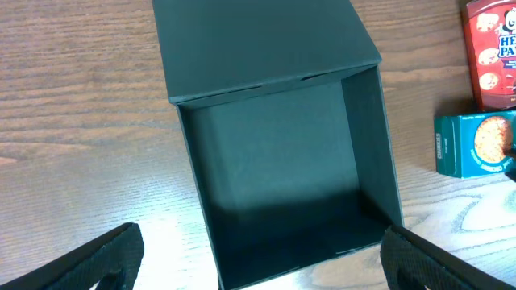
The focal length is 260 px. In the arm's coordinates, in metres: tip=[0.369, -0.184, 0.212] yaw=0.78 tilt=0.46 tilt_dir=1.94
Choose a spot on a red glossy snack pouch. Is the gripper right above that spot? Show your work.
Red glossy snack pouch: pixel (489, 14)
Spot straight below the gripper: (223, 166)
Gap right in the image ≈ 0.315 m
Gap up in the image ≈ 0.186 m
Image right, in the arm's axes = (cos(yaw), sin(yaw)) = (cos(0.78), sin(0.78)) = (0.711, 0.703)
Image up, in the arm's axes = (-sin(yaw), cos(yaw)) = (-0.703, 0.711)
Move = gap right × image right + gap up × image up = 0.315 × (0.711, 0.703) + 0.186 × (-0.703, 0.711) = (0.093, 0.354) m
New position = tip + move = (0.369, -0.184) + (0.093, 0.354) = (0.462, 0.170) m
Length of the move = √(0.093² + 0.354²) = 0.366 m
Lined up (within 0.02 m)? 0.366 ≥ 0.02, so no
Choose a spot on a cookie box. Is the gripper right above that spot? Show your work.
Cookie box: pixel (473, 136)
Spot straight below the gripper: (223, 166)
Gap right in the image ≈ 0.295 m
Gap up in the image ≈ 0.039 m
Image right, in the arm's axes = (cos(yaw), sin(yaw)) = (cos(0.78), sin(0.78)) = (0.711, 0.703)
Image up, in the arm's axes = (-sin(yaw), cos(yaw)) = (-0.703, 0.711)
Move = gap right × image right + gap up × image up = 0.295 × (0.711, 0.703) + 0.039 × (-0.703, 0.711) = (0.182, 0.235) m
New position = tip + move = (0.369, -0.184) + (0.182, 0.235) = (0.551, 0.051) m
Length of the move = √(0.182² + 0.235²) = 0.297 m
Lined up (within 0.02 m)? 0.297 ≥ 0.02, so no
